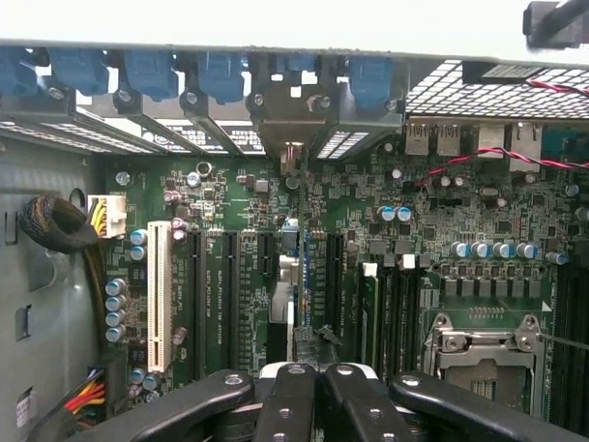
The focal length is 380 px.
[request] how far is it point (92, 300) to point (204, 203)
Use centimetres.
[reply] 8.8 cm.
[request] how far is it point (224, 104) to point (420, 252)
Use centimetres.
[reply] 15.9 cm.
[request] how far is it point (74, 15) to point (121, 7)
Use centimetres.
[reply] 0.9 cm.
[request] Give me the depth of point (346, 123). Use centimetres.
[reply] 11.8 cm.
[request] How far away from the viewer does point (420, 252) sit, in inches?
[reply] 9.0 in.
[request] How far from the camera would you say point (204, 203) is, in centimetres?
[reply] 22.6 cm.
